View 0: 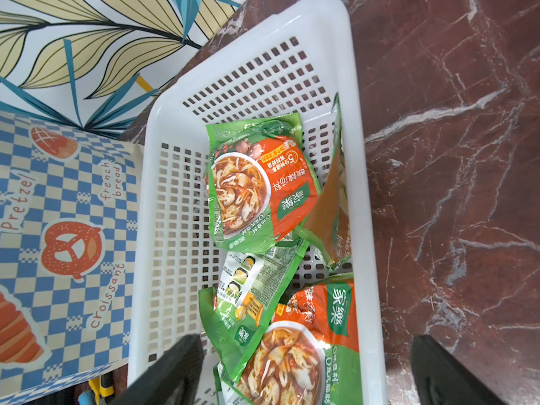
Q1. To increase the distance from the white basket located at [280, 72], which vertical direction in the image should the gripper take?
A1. Down

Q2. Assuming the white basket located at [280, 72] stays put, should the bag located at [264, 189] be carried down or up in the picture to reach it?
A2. Up

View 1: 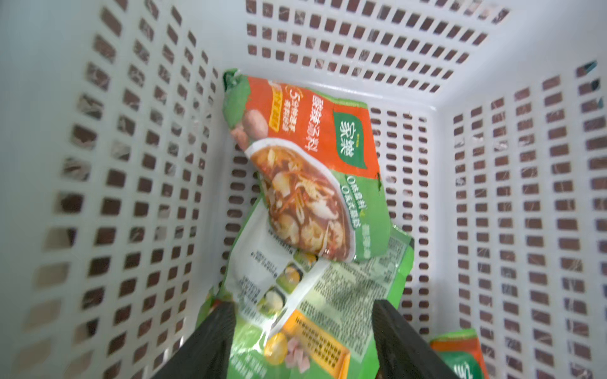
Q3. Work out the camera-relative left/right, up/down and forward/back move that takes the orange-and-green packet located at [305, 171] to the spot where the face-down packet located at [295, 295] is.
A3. 0.7 centimetres left, 7.7 centimetres down, 0.4 centimetres back

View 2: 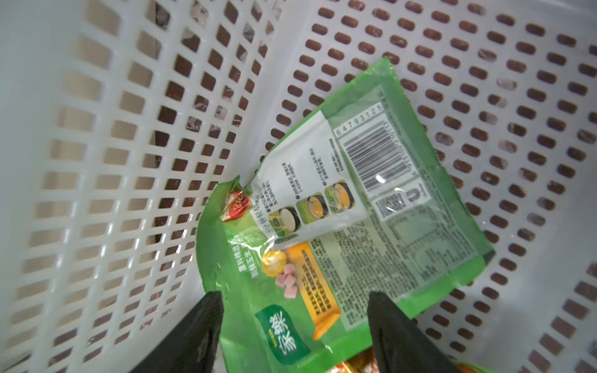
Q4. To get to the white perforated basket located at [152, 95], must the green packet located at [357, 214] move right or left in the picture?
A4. Left

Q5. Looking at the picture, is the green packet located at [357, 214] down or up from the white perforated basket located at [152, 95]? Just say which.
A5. Down

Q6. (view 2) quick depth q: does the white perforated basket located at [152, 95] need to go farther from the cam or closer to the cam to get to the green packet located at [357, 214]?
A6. Farther

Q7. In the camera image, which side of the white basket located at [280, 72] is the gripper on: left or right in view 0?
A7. Right

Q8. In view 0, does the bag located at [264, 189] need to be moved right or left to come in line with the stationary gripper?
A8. Right

